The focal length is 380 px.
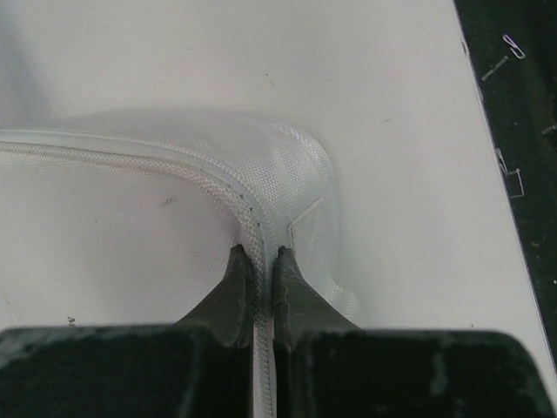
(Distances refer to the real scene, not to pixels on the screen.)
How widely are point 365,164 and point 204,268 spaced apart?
98 millimetres

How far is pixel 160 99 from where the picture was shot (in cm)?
24.0

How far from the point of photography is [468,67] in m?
0.16

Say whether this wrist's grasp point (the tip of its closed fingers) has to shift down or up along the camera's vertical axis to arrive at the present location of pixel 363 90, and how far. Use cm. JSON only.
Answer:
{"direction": "up", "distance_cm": 7.6}

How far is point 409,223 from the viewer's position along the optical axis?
0.20 meters

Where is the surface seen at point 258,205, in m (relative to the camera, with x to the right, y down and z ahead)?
(-0.007, -0.001, 0.131)

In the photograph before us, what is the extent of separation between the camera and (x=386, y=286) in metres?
0.21

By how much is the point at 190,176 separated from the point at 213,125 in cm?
8.6

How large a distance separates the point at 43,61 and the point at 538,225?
335 millimetres

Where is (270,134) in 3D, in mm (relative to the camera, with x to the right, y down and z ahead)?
(-5, -40, 202)

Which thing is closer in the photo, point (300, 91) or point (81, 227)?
point (81, 227)

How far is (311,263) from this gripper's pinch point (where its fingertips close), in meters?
0.04

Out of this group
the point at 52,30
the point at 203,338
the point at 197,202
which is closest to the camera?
the point at 203,338

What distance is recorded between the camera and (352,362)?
0.106 feet

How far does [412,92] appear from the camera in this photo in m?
0.17

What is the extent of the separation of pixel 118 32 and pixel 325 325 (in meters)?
0.23

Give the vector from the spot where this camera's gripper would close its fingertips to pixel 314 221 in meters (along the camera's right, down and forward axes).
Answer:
(0.022, -0.012, 0.036)

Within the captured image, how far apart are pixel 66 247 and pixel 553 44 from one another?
23.2 centimetres

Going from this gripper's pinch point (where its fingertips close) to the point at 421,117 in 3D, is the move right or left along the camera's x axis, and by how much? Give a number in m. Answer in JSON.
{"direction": "right", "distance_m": 0.071}

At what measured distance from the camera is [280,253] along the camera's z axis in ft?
0.43

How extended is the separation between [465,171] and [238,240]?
11.2 centimetres

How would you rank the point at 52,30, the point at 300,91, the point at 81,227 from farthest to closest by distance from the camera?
the point at 52,30, the point at 300,91, the point at 81,227

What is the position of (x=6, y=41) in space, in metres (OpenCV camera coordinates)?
(-0.213, -0.131, 0.288)

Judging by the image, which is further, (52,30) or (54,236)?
(52,30)

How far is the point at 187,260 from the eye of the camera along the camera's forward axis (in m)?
0.16

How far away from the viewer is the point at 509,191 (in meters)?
0.17

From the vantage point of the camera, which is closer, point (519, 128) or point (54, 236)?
point (519, 128)
